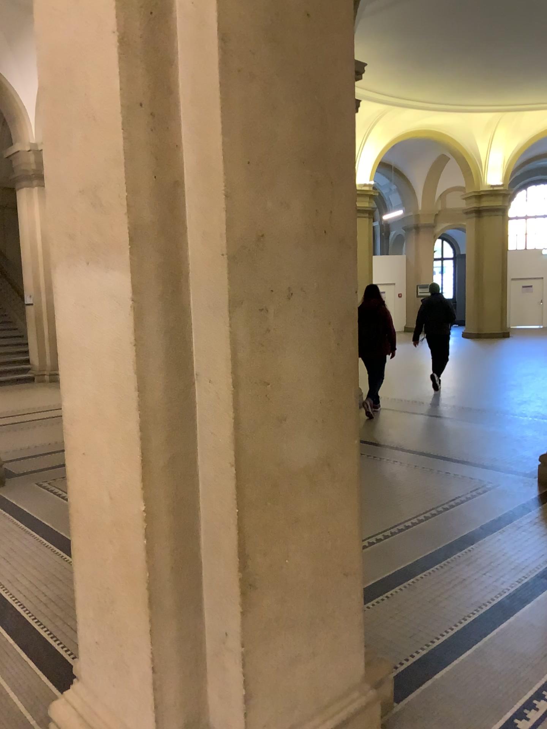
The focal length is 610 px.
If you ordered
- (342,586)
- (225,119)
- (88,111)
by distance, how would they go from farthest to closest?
(342,586), (88,111), (225,119)

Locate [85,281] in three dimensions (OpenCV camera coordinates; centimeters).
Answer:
(-56, -22, 182)

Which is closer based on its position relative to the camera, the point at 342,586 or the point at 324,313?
the point at 324,313

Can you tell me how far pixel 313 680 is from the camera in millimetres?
1933

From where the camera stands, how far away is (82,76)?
1.70 meters

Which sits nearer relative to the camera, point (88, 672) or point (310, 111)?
point (310, 111)

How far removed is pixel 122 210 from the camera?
1.65 metres

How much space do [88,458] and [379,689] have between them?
133 cm

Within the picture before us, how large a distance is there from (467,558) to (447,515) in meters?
0.66

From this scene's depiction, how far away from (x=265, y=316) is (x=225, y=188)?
369 mm

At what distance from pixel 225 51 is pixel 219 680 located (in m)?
1.76

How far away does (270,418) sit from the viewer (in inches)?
69.6

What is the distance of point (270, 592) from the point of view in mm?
1797

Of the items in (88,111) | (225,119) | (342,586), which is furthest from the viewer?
(342,586)

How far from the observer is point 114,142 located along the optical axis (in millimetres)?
1639

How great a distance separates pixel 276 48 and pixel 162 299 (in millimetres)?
767

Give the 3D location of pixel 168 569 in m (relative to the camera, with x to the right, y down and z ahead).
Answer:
(-0.30, 0.62, 1.77)

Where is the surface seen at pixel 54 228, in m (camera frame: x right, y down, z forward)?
(-0.72, -0.43, 2.01)

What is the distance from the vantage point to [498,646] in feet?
8.95

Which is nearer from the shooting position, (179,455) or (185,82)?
(185,82)

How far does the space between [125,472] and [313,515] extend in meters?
0.59

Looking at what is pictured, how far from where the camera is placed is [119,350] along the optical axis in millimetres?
1720

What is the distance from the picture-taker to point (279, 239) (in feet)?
5.73
